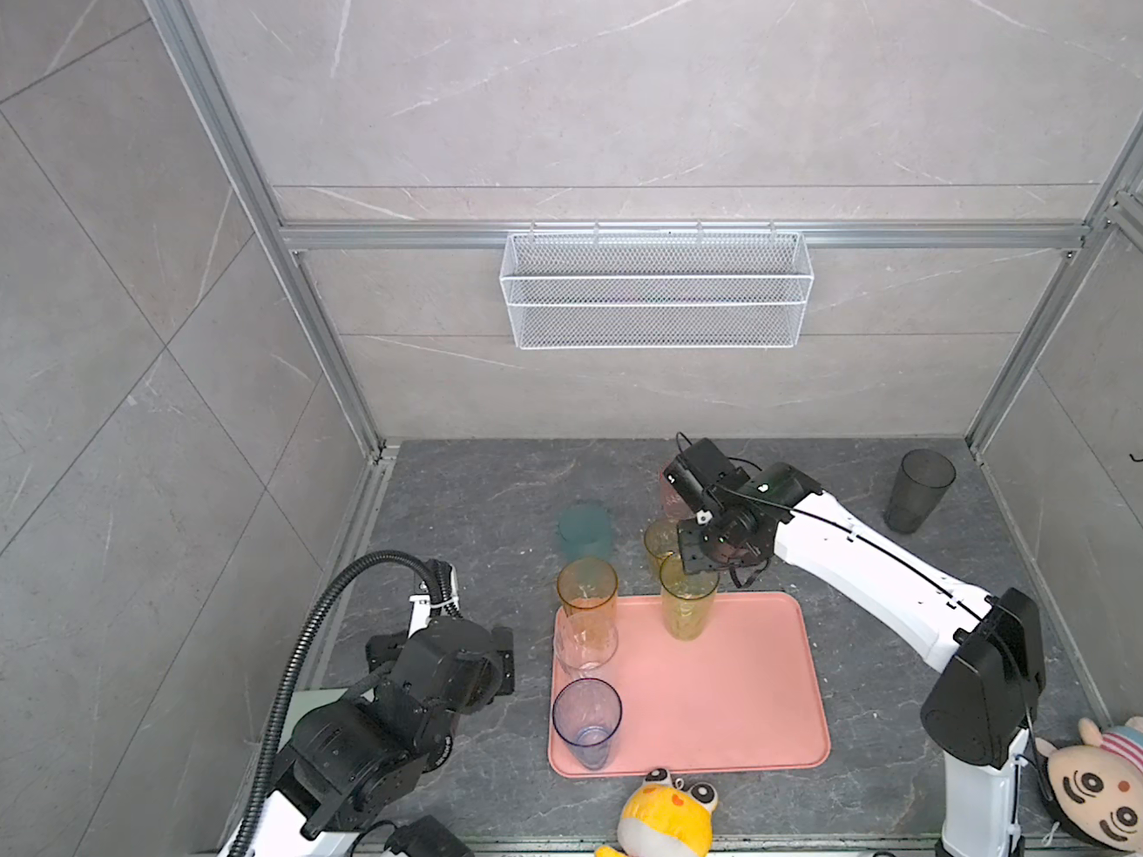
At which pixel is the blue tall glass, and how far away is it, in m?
(589, 717), 0.795 m
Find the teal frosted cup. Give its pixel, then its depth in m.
(577, 525), 0.977 m
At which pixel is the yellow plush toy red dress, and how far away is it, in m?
(665, 826), 0.727 m
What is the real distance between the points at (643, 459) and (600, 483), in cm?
10.0
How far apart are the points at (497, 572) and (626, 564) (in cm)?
21.5
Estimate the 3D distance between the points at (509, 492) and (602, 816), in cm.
58.0
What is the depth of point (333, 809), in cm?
42.7
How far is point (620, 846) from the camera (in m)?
0.756
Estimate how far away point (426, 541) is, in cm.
109.2
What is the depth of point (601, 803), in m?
0.819
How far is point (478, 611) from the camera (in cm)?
99.8
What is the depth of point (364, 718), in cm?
47.0
